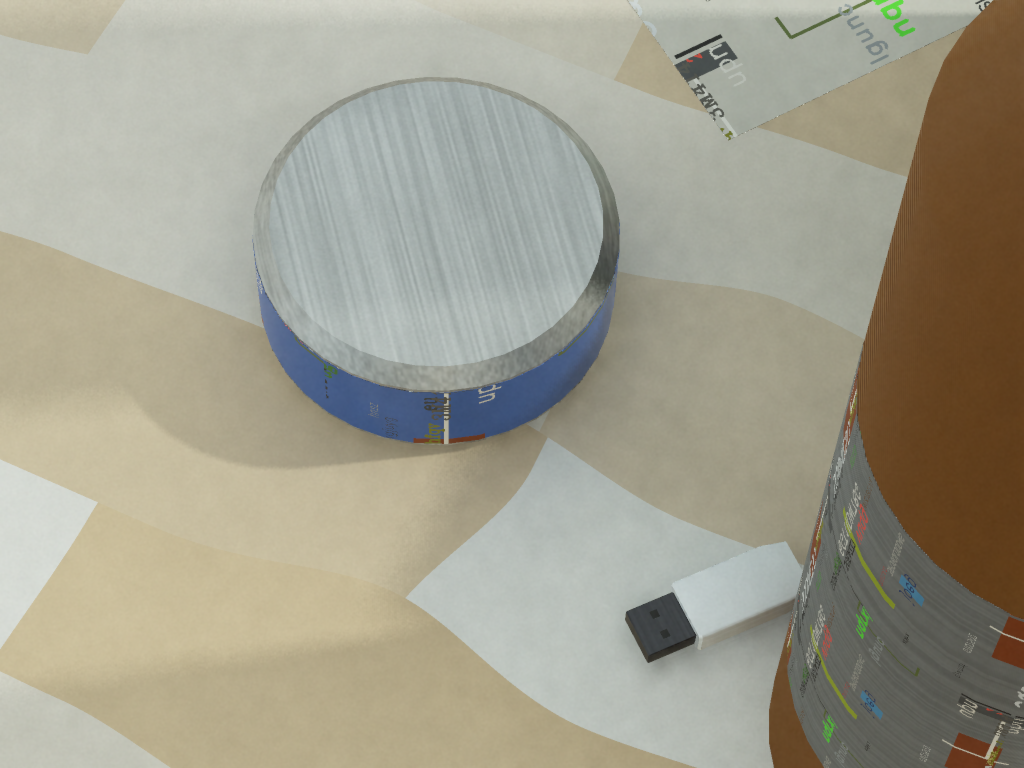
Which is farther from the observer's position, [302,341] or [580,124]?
[580,124]

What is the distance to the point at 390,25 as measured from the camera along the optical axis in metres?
0.727

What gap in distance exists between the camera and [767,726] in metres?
0.639

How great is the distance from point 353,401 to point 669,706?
0.328ft

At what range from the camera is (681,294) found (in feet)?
2.268

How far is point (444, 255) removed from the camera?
25.76 inches

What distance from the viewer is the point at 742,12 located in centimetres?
73.1

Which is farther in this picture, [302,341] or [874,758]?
[302,341]

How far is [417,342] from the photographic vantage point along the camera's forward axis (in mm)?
643

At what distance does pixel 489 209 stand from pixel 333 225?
0.119ft

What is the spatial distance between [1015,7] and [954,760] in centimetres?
17.0

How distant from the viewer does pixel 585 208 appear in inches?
26.03

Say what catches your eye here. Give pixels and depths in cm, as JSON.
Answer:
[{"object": "can", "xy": [436, 260], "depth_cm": 65.4}]

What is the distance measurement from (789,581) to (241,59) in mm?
196

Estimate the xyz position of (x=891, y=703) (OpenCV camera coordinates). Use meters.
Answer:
(0.072, 0.060, 0.541)

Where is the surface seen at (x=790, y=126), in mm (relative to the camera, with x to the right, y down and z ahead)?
(70, -64, 715)

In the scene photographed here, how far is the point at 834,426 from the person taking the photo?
67.5 centimetres

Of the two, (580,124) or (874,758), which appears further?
(580,124)
